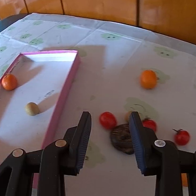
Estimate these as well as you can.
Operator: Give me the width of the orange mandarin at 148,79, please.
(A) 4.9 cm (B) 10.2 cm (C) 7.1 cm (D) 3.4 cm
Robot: (D) 3.4 cm
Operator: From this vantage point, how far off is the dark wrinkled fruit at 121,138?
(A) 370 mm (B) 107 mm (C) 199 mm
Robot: (C) 199 mm
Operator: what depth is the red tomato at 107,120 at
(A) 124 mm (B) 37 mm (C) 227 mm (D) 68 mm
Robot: (C) 227 mm
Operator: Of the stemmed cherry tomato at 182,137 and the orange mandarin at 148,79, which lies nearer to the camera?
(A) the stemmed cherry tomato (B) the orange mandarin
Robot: (A) the stemmed cherry tomato
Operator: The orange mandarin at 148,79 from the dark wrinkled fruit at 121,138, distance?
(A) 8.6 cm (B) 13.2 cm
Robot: (B) 13.2 cm
